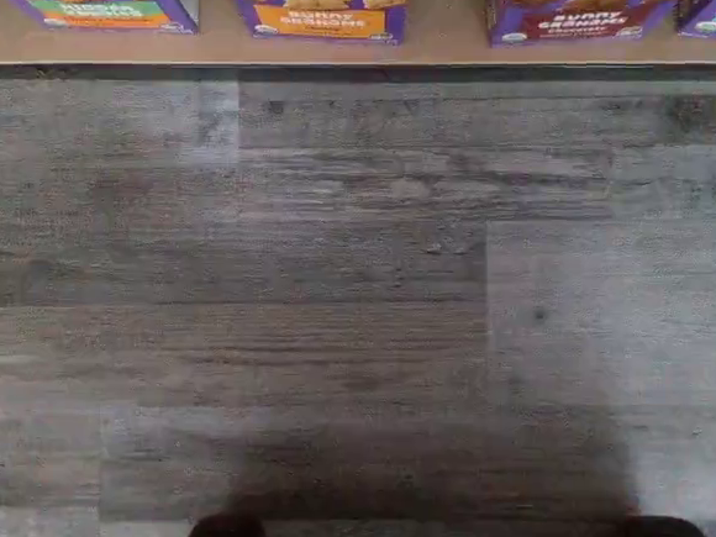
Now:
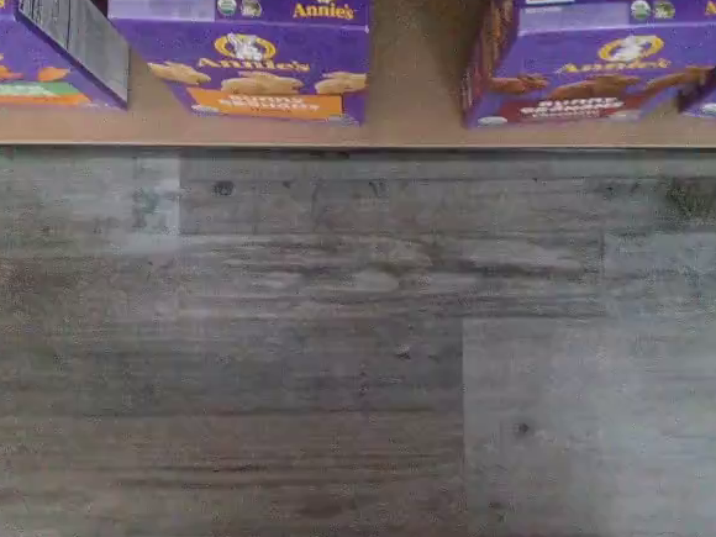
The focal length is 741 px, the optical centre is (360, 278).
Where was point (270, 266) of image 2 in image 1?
[318, 175]
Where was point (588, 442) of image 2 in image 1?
[595, 327]
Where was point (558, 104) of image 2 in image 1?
[570, 18]
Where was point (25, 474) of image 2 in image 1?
[109, 353]
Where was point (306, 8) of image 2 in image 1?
out of view
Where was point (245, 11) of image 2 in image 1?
out of view
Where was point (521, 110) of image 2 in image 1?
[539, 25]
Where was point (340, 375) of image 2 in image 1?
[378, 270]
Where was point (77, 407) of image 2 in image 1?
[152, 296]
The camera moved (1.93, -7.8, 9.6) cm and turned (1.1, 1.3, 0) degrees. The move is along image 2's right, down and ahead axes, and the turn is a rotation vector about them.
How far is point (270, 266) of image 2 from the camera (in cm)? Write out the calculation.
Same point in image 1: (318, 175)
Lens distortion: small
Corrected for the turn = (318, 175) rotated by (-1.1, -1.3, 0) degrees = (301, 189)
Disparity in y = 189 - 266 = -77 px
Pixels from centre = 189 - 278 = -89 px
Depth = (focal length · move down - pixels from centre · move ahead) / disparity = (741 · (-7.8) - (-89) · 9.6) / (-77) = (-5779.8 - (-854.4)) / (-77) = -4925.4 / (-77) = 64.0 cm
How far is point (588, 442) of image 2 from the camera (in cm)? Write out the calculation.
Same point in image 1: (595, 327)
Lens distortion: small
Corrected for the turn = (595, 327) rotated by (-1.1, -1.3, 0) degrees = (577, 341)
Disparity in y = 341 - 442 = -101 px
Pixels from centre = 341 - 278 = 63 px
Depth = (focal length · move down - pixels from centre · move ahead) / disparity = (741 · (-7.8) - 63 · 9.6) / (-101) = (-5779.8 - 604.8) / (-101) = -6384.6 / (-101) = 63.2 cm
